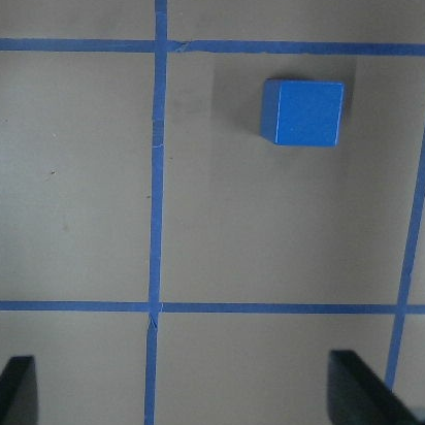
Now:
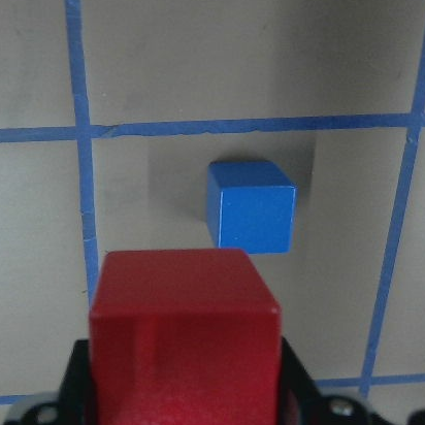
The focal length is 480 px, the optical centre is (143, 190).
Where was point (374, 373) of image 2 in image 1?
[409, 301]
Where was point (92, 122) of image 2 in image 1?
[169, 37]
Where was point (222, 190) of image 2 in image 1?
[281, 84]
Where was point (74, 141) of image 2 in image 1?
[152, 54]
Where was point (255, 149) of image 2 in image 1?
[304, 69]
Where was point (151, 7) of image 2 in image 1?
out of view
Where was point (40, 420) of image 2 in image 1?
on the gripper
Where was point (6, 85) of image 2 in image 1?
[102, 1]
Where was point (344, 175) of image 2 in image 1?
[380, 98]
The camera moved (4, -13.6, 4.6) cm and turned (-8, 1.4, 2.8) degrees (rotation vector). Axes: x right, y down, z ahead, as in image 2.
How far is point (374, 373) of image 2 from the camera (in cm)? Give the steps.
In image 1: (409, 301)
Lens distortion: small
Corrected for the turn = (409, 301) rotated by (8, -1.4, -2.8) degrees = (392, 219)
Parallax in y = 219 - 373 = -154 px
Pixels from centre = 219 - 190 = 29 px
Depth = (focal length * move down - pixels from centre * move ahead) / parallax = (480 * (-13.6) - 29 * 4.6) / (-154) = (-6528 - 133.4) / (-154) = -6661.4 / (-154) = 43.3 cm
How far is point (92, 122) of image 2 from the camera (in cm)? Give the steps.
In image 1: (169, 37)
Lens distortion: small
Corrected for the turn = (169, 37) rotated by (8, -1.4, -2.8) degrees = (149, -41)
Parallax in y = -41 - 122 = -163 px
Pixels from centre = -41 - 190 = -231 px
Depth = (focal length * move down - pixels from centre * move ahead) / parallax = (480 * (-13.6) - (-231) * 4.6) / (-163) = (-6528 - (-1062.6)) / (-163) = -5465.4 / (-163) = 33.5 cm
